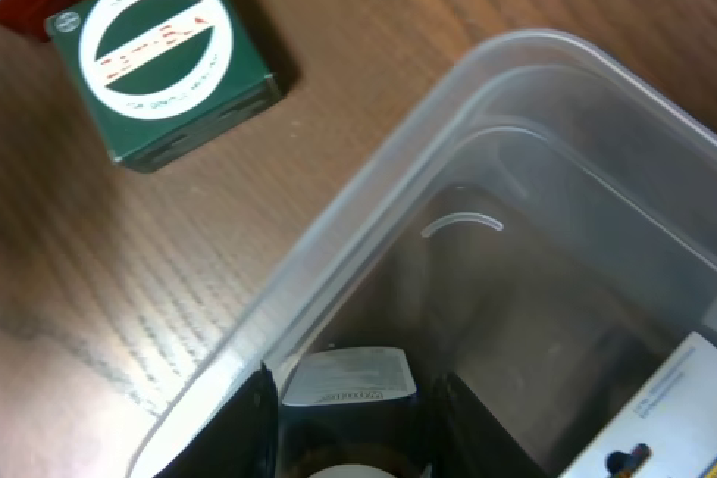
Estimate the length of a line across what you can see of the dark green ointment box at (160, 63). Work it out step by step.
Physical size: about 6.2 cm
Endpoints: (85, 102), (240, 24)
Size in pixels = sqrt((240 - 85)^2 + (102 - 24)^2) = 174 px
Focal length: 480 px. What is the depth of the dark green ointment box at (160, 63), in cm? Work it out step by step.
Distance = focal length * physical size / size in pixels = 480 * 6.2 / 174 = 17.1 cm
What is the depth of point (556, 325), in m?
0.181
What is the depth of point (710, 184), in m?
0.182
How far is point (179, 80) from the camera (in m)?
0.167
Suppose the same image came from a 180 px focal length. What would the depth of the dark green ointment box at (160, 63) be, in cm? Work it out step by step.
Distance = focal length * physical size / size in pixels = 180 * 6.2 / 174 = 6.4 cm
